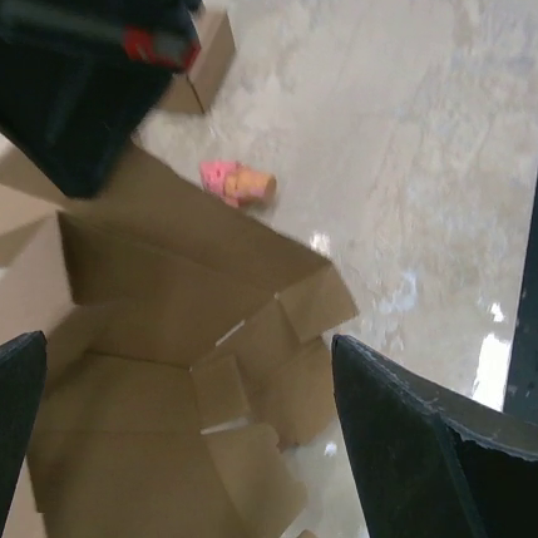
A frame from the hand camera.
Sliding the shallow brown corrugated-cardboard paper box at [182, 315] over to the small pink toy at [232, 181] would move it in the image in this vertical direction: up.
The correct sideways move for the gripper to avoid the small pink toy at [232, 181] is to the left.
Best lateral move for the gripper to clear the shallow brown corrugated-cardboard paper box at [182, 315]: right.
